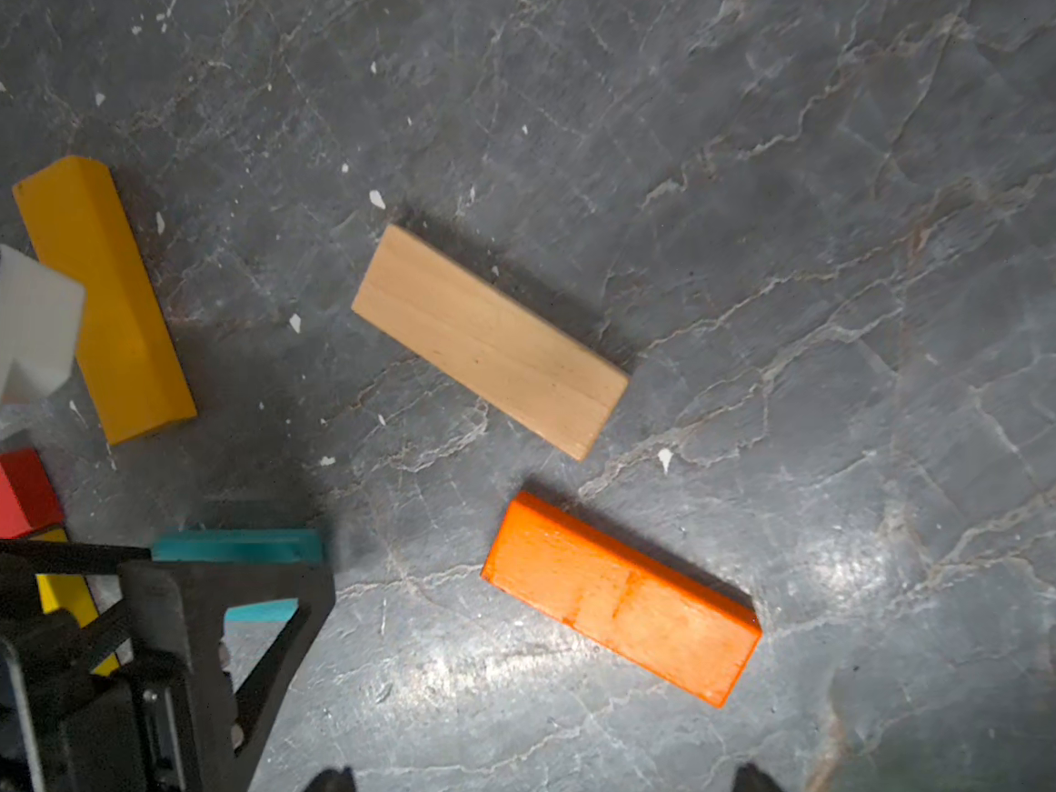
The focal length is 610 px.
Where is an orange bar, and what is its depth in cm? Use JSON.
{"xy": [676, 627], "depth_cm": 19.9}
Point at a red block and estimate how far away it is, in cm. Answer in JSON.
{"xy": [15, 506], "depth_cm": 23.6}
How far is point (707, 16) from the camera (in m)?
0.182
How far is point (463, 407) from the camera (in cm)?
21.6
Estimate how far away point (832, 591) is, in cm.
20.3
